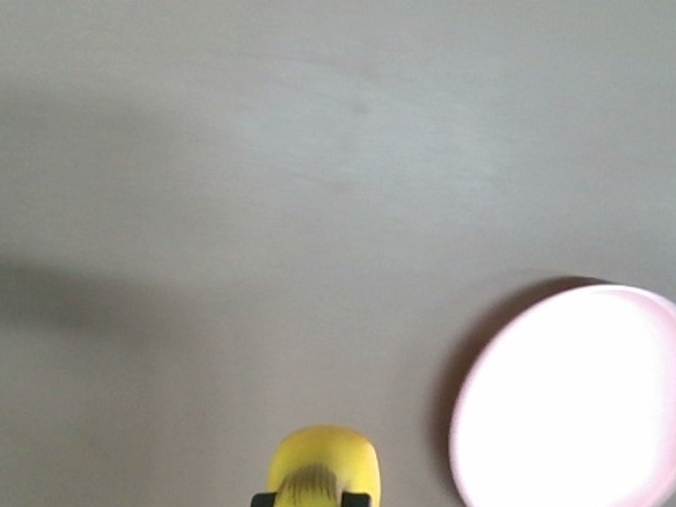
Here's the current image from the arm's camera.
Depth of the pink plate at [585, 413] from the viewer?
[A] 22 centimetres
[B] 61 centimetres
[C] 43 centimetres
[D] 30 centimetres
=> C
what depth is the spot at pixel [214, 406] at
[A] 79 centimetres
[B] 19 centimetres
[C] 38 centimetres
=> C
Which is closer: the spot at pixel [162, 43], the spot at pixel [668, 123]?
[A] the spot at pixel [162, 43]
[B] the spot at pixel [668, 123]
=> A
Say whether the spot at pixel [36, 114] is located less than 60 centimetres from the camera that shot this.
[A] Yes
[B] No
=> A
Can you tell how far the spot at pixel [639, 48] is from the camera?
[A] 40 centimetres
[B] 21 centimetres
=> A
